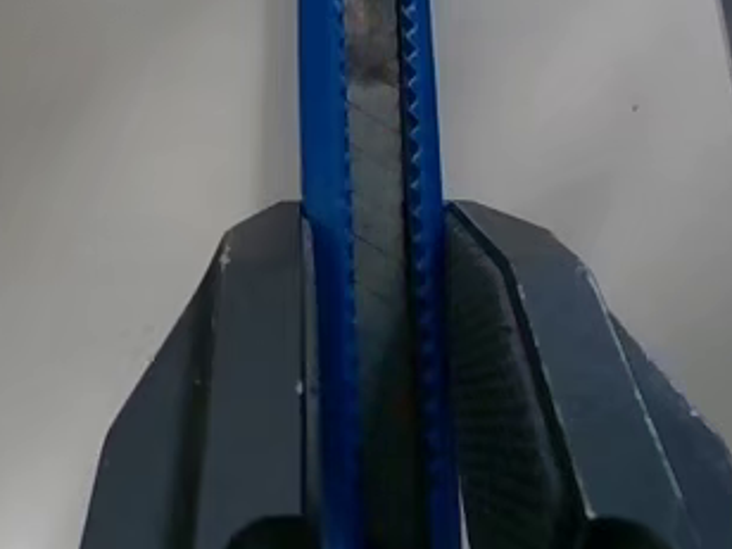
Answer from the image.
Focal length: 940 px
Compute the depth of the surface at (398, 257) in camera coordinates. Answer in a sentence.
The depth is 94mm.
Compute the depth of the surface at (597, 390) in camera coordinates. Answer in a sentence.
The depth is 68mm.
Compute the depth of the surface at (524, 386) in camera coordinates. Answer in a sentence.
The depth is 69mm.
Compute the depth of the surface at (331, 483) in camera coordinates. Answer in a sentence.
The depth is 88mm.
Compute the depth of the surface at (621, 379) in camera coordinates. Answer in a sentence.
The depth is 69mm.
